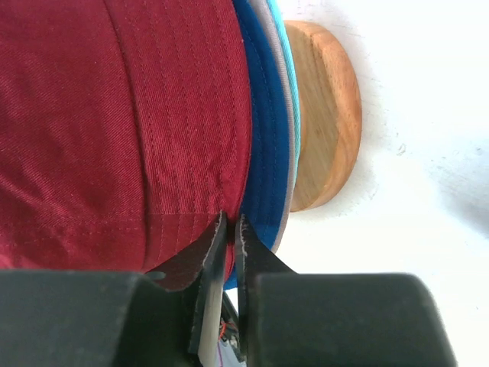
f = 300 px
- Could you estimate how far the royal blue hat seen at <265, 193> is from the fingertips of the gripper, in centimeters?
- 2.3 centimeters
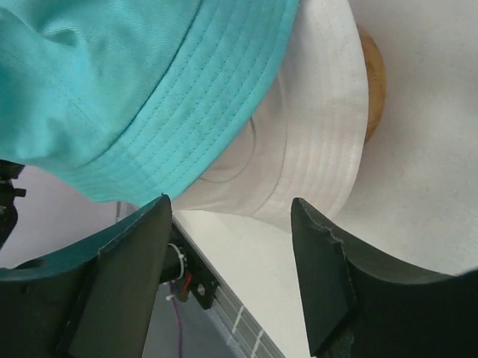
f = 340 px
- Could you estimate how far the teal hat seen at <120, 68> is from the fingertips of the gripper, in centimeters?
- 8.5 centimeters
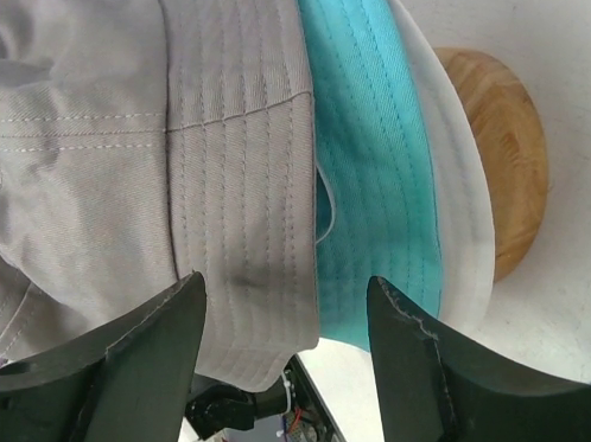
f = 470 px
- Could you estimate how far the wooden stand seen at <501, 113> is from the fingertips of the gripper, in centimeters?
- 15.5 centimeters
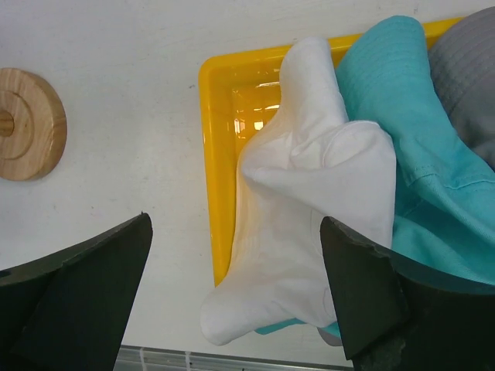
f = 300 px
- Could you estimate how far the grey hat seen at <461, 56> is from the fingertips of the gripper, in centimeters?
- 21.0 centimeters
